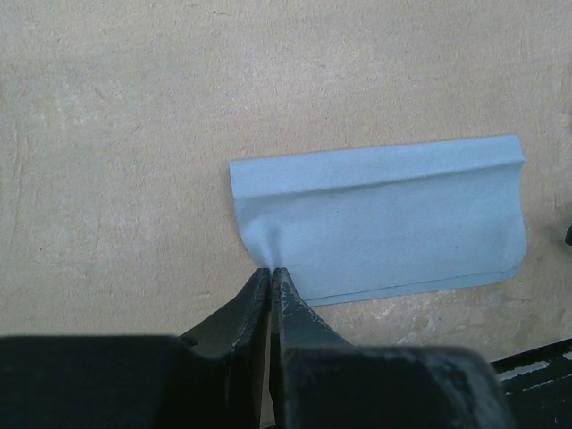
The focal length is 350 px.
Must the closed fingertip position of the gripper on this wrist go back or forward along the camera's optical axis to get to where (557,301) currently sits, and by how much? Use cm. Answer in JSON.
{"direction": "forward", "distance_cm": 2.3}

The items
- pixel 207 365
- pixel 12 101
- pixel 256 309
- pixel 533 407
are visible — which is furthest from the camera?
pixel 533 407

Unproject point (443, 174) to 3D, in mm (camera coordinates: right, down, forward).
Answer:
(73, -20, 164)

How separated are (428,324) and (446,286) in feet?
0.065

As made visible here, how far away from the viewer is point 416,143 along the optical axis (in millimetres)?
164

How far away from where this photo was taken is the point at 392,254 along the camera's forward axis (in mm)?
160

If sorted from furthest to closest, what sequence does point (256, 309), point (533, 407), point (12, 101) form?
point (533, 407)
point (12, 101)
point (256, 309)

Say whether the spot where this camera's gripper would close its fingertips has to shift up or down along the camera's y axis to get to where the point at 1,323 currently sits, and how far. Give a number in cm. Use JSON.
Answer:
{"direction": "down", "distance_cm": 1.8}

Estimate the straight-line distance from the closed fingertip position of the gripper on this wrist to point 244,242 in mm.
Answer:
19

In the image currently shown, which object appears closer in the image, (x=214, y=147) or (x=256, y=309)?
(x=256, y=309)

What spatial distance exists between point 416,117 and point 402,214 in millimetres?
47

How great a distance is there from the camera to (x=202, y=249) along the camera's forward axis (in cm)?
15.0

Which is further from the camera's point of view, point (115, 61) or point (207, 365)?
point (115, 61)

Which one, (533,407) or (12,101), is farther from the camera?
(533,407)

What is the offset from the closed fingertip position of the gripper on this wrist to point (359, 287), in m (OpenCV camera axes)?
(0.040, 0.007, 0.009)

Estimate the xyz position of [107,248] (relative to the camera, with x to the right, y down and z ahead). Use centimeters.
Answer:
(-7.7, 1.3, 14.5)

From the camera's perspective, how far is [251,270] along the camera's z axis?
0.499 ft

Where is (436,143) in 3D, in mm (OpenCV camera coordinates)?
(70, -35, 165)

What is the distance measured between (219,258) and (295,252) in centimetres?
3.3

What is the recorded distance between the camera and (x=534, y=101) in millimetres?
173

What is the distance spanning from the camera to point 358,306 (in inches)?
6.22

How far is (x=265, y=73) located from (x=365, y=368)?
148mm

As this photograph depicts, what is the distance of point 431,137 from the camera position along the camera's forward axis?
16.5 centimetres

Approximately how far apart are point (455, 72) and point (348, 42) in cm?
5.5

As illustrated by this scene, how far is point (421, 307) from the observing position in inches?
6.37

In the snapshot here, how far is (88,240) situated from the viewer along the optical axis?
0.472ft

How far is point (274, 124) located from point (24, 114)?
0.342ft
